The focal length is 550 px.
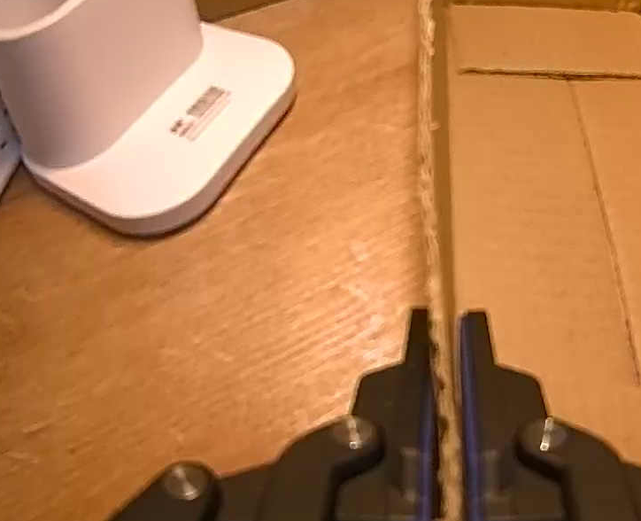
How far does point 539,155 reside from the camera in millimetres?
192

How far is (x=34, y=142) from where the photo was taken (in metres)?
0.183

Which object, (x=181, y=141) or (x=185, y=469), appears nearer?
(x=185, y=469)

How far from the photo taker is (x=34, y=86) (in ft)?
0.531

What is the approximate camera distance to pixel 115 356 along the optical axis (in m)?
0.165

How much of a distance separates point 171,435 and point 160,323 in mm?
37

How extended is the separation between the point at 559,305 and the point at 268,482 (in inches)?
4.70

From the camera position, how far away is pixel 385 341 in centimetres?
16.1

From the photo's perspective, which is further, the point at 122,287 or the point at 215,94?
the point at 215,94

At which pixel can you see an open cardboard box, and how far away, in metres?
[626, 197], 0.176 metres

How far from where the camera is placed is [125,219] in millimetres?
179

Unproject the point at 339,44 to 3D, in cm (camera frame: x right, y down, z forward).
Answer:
(0.6, -9.9, 23.8)

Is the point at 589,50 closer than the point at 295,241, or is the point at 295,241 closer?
the point at 295,241

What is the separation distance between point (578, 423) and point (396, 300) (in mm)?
67

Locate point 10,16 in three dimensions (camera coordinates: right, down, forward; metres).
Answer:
(-0.119, -0.081, 0.160)

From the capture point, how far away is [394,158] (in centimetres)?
19.9

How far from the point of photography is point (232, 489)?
8.0 cm

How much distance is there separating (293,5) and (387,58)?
0.070 m
